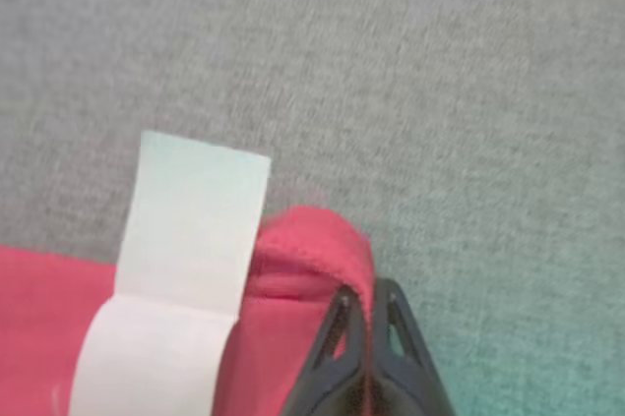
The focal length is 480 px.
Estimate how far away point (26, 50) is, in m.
0.139
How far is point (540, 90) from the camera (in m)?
0.126
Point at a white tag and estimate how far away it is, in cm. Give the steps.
Location: (175, 297)
Opposite edges: (113, 289), (237, 319)
Size in pixels = sqrt((237 - 113)^2 + (319 - 289)^2) = 128 px
Physical size ≈ 2.6 cm
Distance from the camera = focal length * physical size / size in pixels = 480 * 2.6 / 128 = 9.8 cm
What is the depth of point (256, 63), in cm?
13.3
